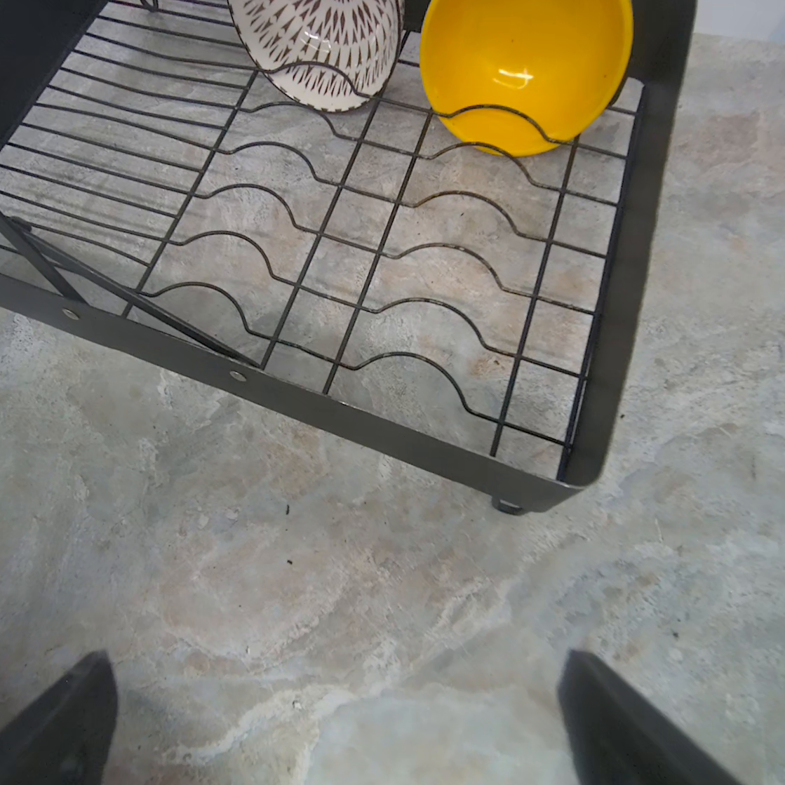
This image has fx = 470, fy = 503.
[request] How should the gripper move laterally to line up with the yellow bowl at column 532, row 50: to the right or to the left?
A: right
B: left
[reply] A
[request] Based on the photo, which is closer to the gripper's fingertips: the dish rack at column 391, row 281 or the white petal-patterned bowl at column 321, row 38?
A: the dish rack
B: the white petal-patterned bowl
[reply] A
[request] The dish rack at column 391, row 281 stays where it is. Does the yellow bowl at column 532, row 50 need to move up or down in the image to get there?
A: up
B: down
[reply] B
